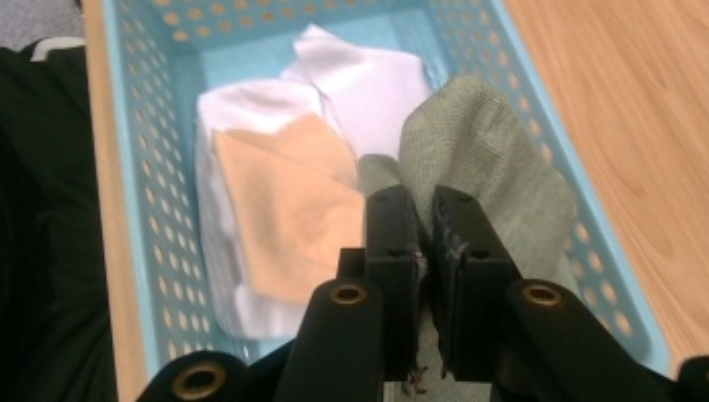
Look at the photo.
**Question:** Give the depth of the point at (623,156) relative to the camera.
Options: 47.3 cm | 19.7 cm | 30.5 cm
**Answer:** 30.5 cm

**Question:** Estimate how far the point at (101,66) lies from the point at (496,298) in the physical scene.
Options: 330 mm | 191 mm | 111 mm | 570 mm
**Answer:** 330 mm

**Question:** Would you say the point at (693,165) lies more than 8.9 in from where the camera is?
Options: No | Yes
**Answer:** Yes

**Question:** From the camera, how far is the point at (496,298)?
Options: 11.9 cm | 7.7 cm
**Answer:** 7.7 cm

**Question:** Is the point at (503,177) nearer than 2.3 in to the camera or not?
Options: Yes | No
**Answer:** No

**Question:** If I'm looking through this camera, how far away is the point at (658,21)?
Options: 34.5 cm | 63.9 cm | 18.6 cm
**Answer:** 34.5 cm

